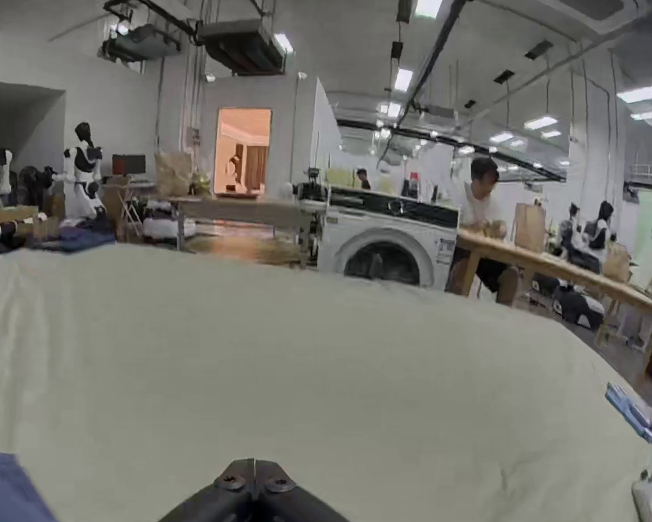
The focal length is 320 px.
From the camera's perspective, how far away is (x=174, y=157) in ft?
4.903

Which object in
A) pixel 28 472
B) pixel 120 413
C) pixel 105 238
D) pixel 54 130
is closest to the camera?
pixel 28 472

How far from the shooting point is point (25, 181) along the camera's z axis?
3.157 metres

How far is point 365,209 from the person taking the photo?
137.5cm

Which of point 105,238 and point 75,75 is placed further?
point 75,75

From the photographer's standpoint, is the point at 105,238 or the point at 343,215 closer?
the point at 105,238

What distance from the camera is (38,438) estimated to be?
7.35 inches

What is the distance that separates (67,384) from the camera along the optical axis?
27.6cm

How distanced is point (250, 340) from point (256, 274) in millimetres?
410

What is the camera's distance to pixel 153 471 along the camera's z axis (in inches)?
8.10

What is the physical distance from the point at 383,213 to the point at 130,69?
6.071m

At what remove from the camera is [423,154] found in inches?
301.17

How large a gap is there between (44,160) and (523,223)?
5961 millimetres

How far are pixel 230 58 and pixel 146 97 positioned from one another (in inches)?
72.26

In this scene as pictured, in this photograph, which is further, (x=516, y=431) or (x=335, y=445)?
(x=516, y=431)

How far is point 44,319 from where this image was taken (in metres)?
0.403

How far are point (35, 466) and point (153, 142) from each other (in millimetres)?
6664

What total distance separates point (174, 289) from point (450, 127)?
8786 mm

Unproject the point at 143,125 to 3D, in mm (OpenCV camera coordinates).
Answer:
(-3273, -2770, 5180)

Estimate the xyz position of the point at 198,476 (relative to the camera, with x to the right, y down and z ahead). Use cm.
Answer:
(-10.4, 18.4, 21.6)

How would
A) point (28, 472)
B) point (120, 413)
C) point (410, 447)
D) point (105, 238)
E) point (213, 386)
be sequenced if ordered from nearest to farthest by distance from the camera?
1. point (28, 472)
2. point (120, 413)
3. point (410, 447)
4. point (213, 386)
5. point (105, 238)

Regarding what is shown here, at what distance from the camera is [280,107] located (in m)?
5.941

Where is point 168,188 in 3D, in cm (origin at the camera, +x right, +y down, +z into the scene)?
(-78.6, -40.2, 150.2)
